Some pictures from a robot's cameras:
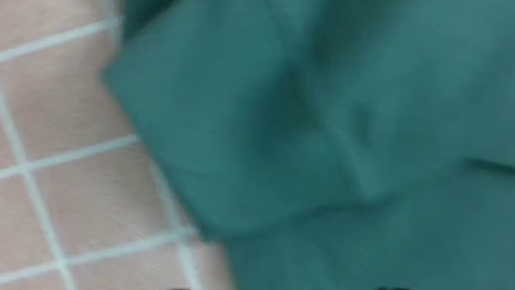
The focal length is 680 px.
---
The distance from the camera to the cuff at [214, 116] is 24.5 cm.
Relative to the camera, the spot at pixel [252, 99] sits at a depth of 24.2 cm.
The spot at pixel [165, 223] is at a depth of 25.8 cm.
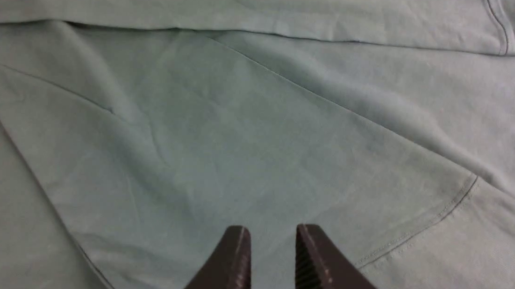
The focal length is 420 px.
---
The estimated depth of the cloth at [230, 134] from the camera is 31.9 cm.
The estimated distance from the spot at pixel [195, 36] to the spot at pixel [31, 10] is 14.8 cm.
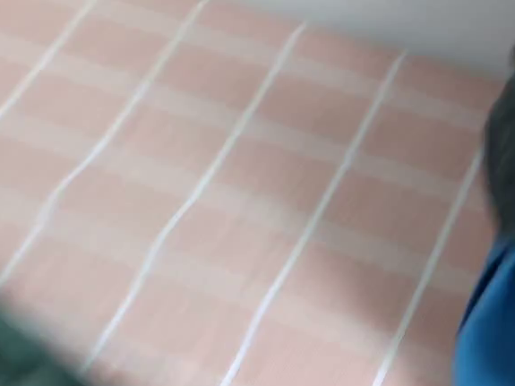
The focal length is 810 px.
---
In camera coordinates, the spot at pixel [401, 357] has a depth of 27.0 cm.
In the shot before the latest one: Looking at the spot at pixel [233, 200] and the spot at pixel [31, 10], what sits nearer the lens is the spot at pixel [233, 200].
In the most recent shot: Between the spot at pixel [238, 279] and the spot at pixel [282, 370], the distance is 3.8 cm.
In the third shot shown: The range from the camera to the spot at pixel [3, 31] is 37.2 cm.
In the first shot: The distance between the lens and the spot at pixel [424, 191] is 24.4 cm.
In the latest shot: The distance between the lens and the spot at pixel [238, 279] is 29.1 cm.
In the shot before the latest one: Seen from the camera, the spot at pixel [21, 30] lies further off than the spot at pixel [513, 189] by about 7.2 cm.
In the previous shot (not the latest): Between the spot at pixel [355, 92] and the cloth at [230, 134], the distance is 10.2 cm.
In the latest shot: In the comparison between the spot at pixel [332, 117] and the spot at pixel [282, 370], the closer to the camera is the spot at pixel [282, 370].
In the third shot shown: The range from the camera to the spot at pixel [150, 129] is 33.4 cm.
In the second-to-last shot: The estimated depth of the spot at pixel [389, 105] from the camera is 32.1 cm.
